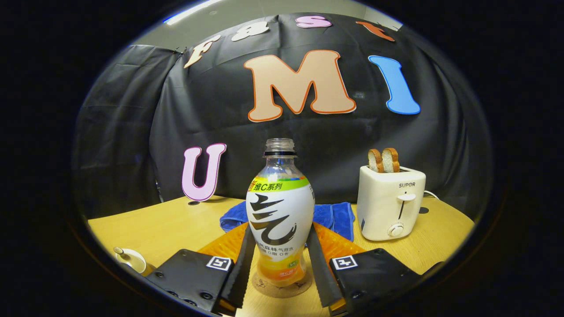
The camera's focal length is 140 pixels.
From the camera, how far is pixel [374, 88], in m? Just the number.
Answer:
0.339
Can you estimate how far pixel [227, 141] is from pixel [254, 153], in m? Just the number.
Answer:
0.149
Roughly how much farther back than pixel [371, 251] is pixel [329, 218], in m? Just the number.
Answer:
0.257
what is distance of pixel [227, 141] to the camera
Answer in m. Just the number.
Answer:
0.571
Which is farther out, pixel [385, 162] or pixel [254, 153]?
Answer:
pixel [254, 153]
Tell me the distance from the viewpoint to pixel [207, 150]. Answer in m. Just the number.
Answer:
0.625
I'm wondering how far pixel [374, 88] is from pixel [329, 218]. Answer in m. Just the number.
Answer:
0.488
